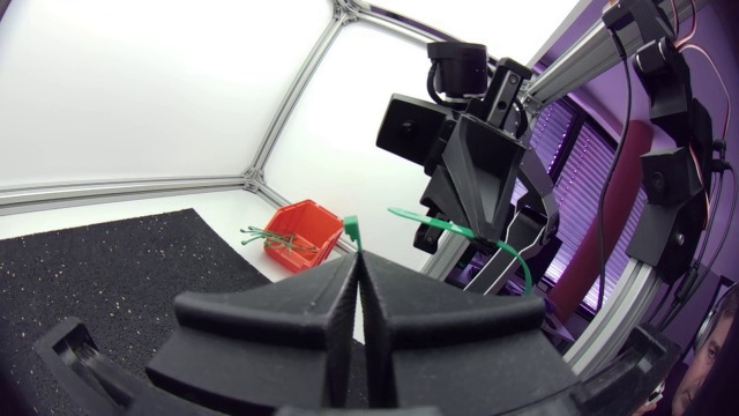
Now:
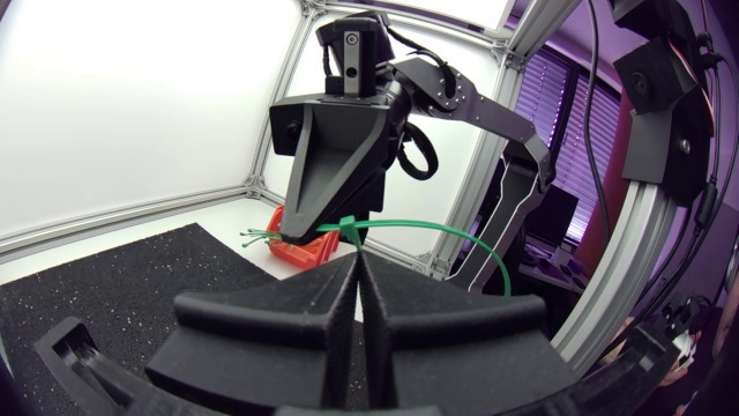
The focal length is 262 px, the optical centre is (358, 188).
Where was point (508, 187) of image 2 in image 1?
[513, 235]
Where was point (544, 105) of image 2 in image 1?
[543, 145]
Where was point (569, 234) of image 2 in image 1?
[548, 274]
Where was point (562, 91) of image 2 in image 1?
[564, 135]
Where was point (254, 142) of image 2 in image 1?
[260, 136]
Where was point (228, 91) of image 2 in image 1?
[246, 80]
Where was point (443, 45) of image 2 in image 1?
hidden
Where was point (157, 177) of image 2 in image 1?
[160, 154]
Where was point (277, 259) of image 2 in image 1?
[271, 260]
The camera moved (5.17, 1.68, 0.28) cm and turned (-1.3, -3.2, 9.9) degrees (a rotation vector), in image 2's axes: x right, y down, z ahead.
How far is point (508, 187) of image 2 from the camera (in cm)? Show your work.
In image 1: (513, 235)
Lens distortion: too large to triangulate
Estimated depth ≈ 37.2 cm
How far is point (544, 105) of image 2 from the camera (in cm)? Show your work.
In image 1: (543, 145)
Lens distortion: too large to triangulate
Estimated depth ≈ 202.3 cm
